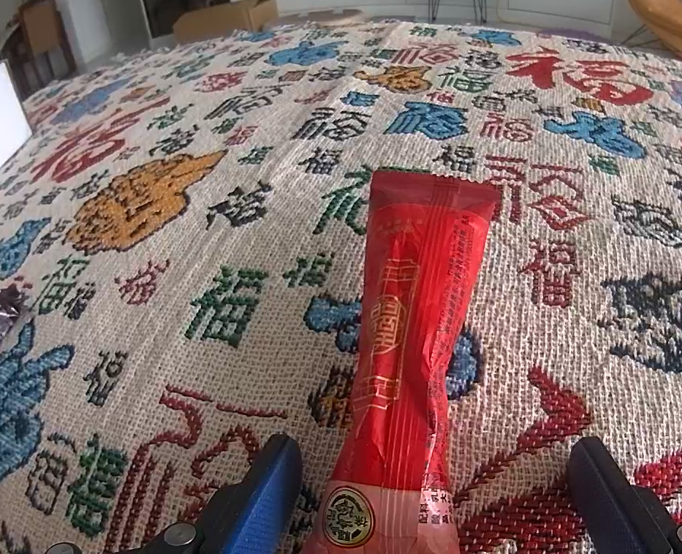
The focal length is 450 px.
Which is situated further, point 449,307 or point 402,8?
point 402,8

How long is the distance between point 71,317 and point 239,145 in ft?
0.447

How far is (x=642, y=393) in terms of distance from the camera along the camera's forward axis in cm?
11.2

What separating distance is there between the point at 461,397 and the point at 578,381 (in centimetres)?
3.7

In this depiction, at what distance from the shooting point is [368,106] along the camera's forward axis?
0.272 metres

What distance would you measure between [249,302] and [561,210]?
13.4 centimetres

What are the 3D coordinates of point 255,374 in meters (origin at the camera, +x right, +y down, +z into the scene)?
(-0.028, 0.031, 0.143)

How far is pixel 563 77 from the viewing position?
0.286 meters

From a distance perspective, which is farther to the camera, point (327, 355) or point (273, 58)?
point (273, 58)

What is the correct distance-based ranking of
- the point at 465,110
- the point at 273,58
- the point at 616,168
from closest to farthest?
the point at 616,168, the point at 465,110, the point at 273,58

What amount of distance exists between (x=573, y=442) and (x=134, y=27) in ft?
13.572

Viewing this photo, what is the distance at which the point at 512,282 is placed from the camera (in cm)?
15.2

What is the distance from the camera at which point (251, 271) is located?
178 mm

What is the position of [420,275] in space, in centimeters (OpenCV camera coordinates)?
(2.1, -0.1, 11.8)

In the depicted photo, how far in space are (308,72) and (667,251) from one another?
0.957ft

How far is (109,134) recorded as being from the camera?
0.332m

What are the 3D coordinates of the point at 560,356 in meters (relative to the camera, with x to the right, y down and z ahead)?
(0.068, 0.024, 0.128)

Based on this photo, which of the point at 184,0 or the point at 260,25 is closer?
the point at 260,25

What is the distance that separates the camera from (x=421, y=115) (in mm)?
253

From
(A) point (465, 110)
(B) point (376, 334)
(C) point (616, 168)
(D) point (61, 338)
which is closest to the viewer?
(B) point (376, 334)

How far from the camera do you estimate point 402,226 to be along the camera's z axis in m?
0.132

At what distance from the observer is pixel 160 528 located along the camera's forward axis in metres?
0.109

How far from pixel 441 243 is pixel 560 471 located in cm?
7.2
